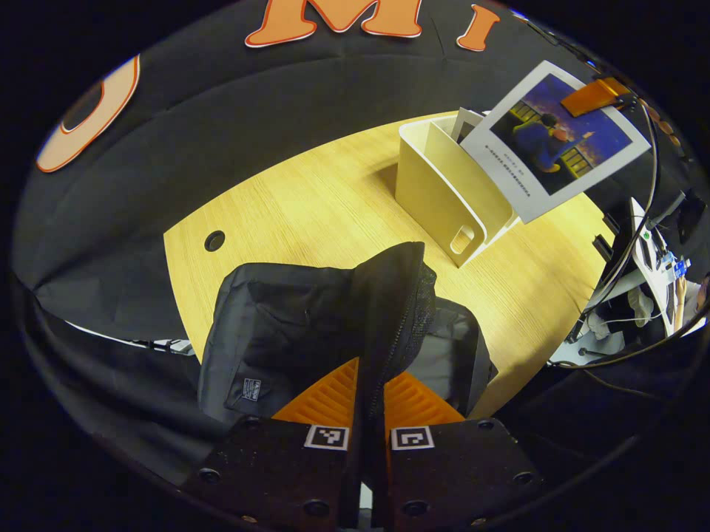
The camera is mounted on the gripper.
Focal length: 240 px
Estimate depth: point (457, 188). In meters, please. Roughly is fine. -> Somewhere near 0.40 m.
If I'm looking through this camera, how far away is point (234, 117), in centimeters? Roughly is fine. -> Maybe 32 cm.
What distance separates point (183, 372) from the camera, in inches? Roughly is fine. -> It's roughly 19 in from the lens.
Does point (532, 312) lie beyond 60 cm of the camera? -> no
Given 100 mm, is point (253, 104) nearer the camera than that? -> no
